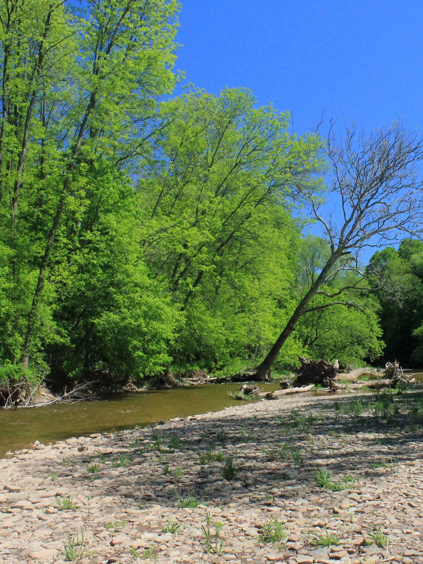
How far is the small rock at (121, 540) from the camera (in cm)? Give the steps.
Edges: (110, 543), (130, 539)
Real span ~ 18.4 cm
Apparent span = sqrt((130 - 110)**2 + (543 - 539)**2) = 20 px
Focal length ~ 440 px
Distance from the camera = focal length * real span / apparent span = 440 * 18.4 / 20 = 404.8 cm
